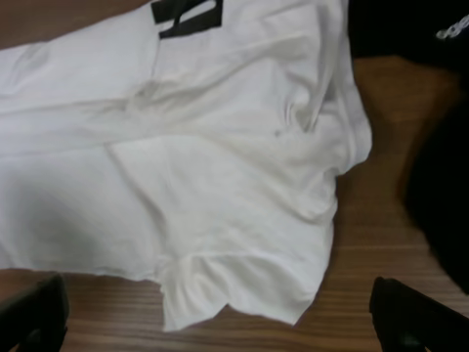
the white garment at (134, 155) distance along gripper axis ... 28.2 cm
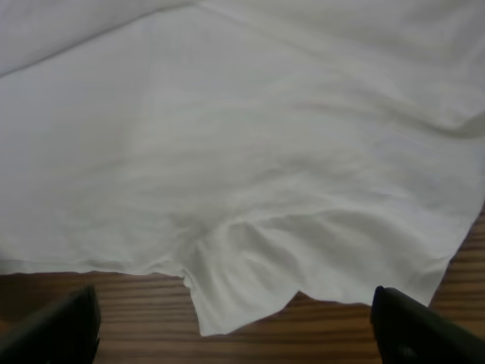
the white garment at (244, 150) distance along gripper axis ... 13.5 cm
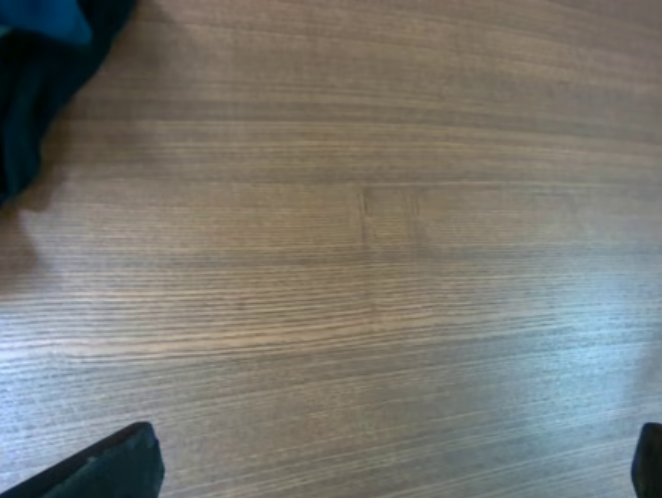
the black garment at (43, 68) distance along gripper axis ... 18.6 cm
